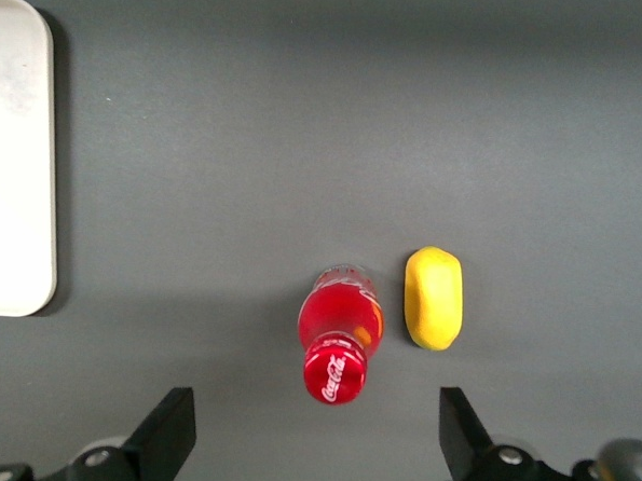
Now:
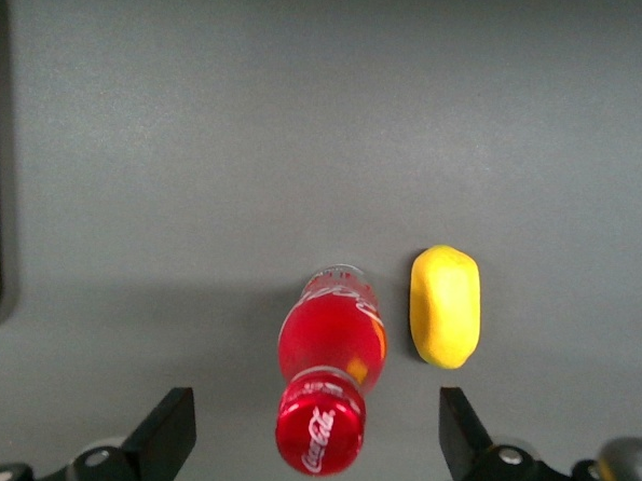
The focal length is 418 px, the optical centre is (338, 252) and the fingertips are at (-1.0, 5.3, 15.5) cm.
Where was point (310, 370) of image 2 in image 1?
[326, 333]
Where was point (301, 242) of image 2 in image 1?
[312, 244]
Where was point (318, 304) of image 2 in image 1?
[330, 290]
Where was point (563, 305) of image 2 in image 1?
[536, 299]
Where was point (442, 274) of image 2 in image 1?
[431, 270]
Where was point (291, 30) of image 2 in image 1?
[305, 66]
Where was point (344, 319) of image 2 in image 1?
[350, 301]
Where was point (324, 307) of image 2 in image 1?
[334, 292]
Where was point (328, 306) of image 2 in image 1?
[337, 292]
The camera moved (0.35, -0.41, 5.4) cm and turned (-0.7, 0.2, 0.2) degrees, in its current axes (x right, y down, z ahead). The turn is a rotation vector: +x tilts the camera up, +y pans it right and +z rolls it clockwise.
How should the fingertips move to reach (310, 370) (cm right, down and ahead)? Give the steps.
Match in image 1: (326, 333)
Lens distortion: small
Without the rotation = (326, 333) rotated by (0.7, -0.2, -0.2) degrees = (325, 328)
Shift in y = 328 − 370 = -42 px
Pixels from centre = 328 − 252 = 76 px
Depth = (focal length × move down − pixels from centre × move ahead) / shift = (418 × (-0.41) − 76 × 5.4) / (-42) = (-171.38 − 410.4) / (-42) = -581.78 / (-42) = 13.9 cm
Right of the camera = (x − centre x) × depth / focal length = (310 − 338) × 13.9 / 418 = -0.9 cm
Down from the camera = (y − centre y) × depth / focal length = (370 − 252) × 13.9 / 418 = 3.9 cm
Offset = (right, down, depth) − fingertips = (-0.9, 3.9, 13.9) − (-1.0, 5.3, 15.5) = (0.1, -1.4, -1.6) cm
Would closing now pinch that exact spot? maybe
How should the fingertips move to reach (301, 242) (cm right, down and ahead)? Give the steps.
Match in image 1: (312, 244)
Lens distortion: small
Without the rotation = (312, 244) rotated by (0.7, -0.2, -0.2) degrees = (310, 239)
Shift in x = 310 − 301 = 9 px, too small to triangulate
Depth by eye ≈ 30.2 cm
Right of the camera = (x − centre x) × depth / focal length = (301 − 338) × 30.2 / 418 = -2.7 cm
Down from the camera = (y − centre y) × depth / focal length = (242 − 252) × 30.2 / 418 = -0.7 cm
Offset = (right, down, depth) − fingertips = (-2.7, -0.7, 30.2) − (-1.0, 5.3, 15.5) = (-1.7, -6.0, 14.7) cm
Would closing now pinch that exact spot? no
